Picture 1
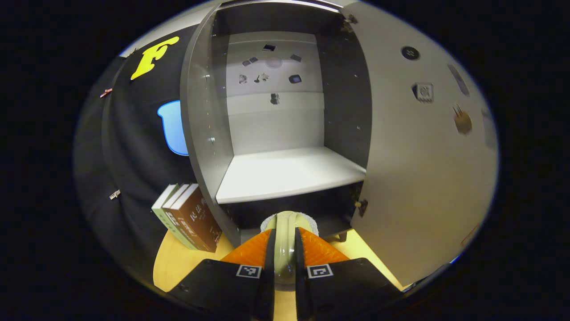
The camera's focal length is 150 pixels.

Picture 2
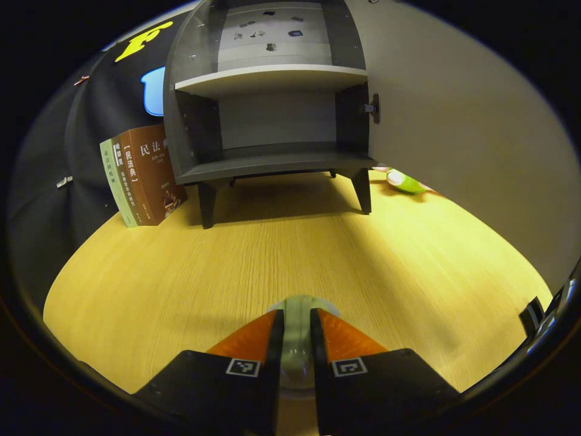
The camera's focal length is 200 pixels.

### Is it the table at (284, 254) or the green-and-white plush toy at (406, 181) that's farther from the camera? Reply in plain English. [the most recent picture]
Of the table at (284, 254) and the green-and-white plush toy at (406, 181), the one with the larger depth is the green-and-white plush toy.

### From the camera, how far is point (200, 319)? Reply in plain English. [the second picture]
As far as I can tell, point (200, 319) is 19.4 cm from the camera.

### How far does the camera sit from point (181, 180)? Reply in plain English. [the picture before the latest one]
Point (181, 180) lies at roughly 61.1 cm from the camera.

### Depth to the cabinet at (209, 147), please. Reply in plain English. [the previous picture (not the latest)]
From where the picture was taken, the cabinet at (209, 147) is about 26.3 cm away.

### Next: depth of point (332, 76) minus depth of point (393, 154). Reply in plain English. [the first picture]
The camera's distance to point (332, 76) is greater than its distance to point (393, 154) by 16.7 cm.

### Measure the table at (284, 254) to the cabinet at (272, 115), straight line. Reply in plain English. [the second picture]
In the real scene, the table at (284, 254) and the cabinet at (272, 115) are separated by 42.8 cm, point to point.

